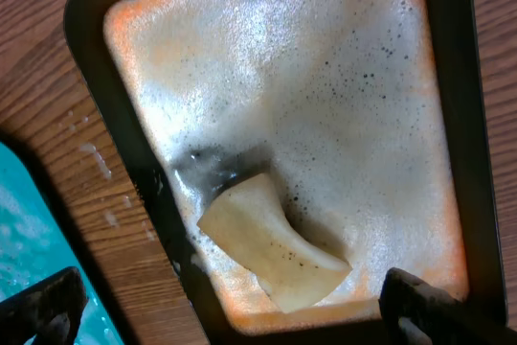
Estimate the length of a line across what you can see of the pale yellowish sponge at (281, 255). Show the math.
Physical size ≈ 10.0 cm
Edge pixels: (224, 190), (321, 299)
Size in the image = √((321 - 224)² + (299 - 190)²) = 146 px
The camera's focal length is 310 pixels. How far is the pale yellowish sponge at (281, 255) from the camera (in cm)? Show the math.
Distance = focal length × physical size / size in the image = 310 × 10.0 / 146 = 21.2 cm
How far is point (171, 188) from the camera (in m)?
0.221
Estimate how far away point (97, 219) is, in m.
0.256
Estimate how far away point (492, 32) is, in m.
0.169
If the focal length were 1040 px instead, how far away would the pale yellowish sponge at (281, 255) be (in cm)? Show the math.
Distance = focal length × physical size / size in the image = 1040 × 10.0 / 146 = 71.2 cm
